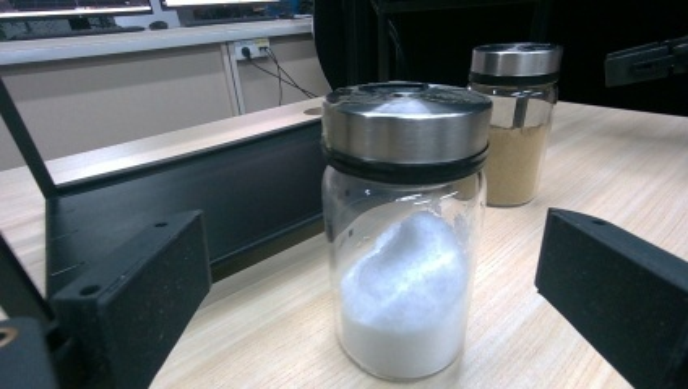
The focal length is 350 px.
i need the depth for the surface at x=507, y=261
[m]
0.24 m, roughly.
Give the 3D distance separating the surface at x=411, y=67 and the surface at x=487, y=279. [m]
Estimated: 1.35 m.
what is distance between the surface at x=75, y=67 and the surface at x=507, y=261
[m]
Around 1.52 m.
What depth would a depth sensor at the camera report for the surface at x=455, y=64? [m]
Roughly 1.28 m.
